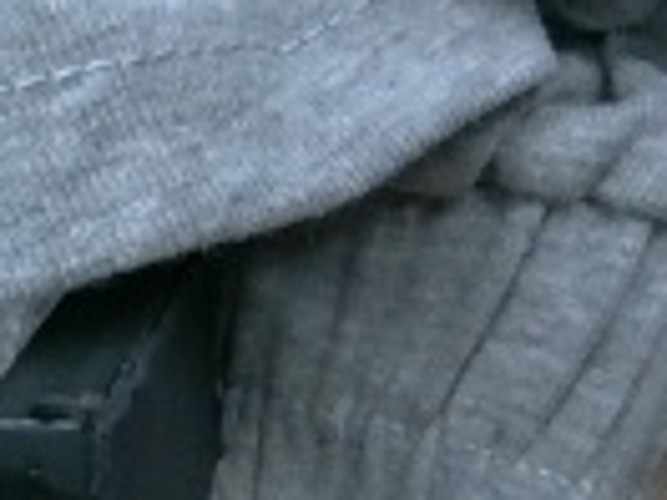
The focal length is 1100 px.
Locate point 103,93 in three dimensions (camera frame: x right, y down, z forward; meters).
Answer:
(-0.016, -0.011, 0.080)

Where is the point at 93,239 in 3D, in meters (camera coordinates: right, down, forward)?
(-0.017, -0.001, 0.080)

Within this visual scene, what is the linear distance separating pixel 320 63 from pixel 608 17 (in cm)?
3.1

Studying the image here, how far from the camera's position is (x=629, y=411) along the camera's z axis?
0.094m

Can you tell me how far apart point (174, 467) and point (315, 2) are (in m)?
0.038

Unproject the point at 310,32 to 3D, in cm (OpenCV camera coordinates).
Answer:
(-0.2, -1.7, 8.7)

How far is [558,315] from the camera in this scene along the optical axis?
0.097m

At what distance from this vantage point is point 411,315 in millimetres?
100

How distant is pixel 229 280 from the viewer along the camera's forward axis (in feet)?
0.339

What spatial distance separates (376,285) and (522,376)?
0.052ft

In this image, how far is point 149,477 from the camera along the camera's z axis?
0.260 feet

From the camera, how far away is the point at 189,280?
0.301 feet

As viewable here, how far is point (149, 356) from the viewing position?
3.16 inches

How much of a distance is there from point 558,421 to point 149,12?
0.159 ft

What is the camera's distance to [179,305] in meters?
0.088

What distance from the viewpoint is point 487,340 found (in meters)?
0.098

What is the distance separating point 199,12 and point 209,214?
15 mm
